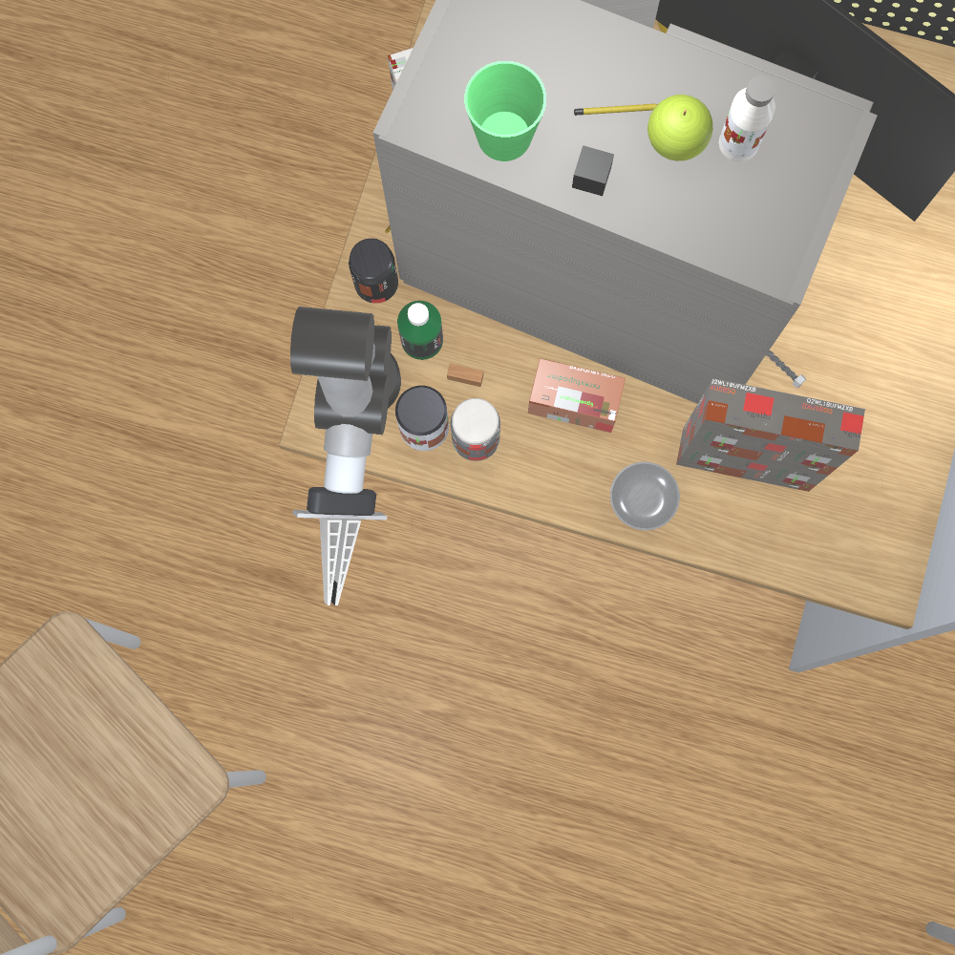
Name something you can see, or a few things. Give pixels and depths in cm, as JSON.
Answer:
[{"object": "jar", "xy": [373, 270], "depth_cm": 205.9}, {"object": "pen", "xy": [615, 109], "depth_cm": 166.1}]

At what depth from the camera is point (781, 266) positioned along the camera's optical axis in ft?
5.347

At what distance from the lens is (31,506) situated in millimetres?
2978

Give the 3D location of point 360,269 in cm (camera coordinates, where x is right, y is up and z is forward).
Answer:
(-17.0, 30.1, 206.0)

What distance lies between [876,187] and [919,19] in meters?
0.327

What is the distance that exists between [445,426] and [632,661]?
1.029 meters

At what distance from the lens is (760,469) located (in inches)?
80.00

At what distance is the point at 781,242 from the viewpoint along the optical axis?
5.366ft

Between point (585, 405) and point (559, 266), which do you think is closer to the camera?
point (559, 266)

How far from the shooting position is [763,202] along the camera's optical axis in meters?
1.645

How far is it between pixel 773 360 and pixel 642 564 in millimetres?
892

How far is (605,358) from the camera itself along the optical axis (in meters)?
2.109

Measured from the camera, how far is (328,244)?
3086mm

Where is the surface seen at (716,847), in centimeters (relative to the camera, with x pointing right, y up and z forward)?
(47.7, -73.8, 283.5)

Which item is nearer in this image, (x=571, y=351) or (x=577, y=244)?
(x=577, y=244)

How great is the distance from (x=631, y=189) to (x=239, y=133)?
5.580 ft

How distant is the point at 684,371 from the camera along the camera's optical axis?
2.015 meters

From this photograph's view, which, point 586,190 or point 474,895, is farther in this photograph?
point 474,895
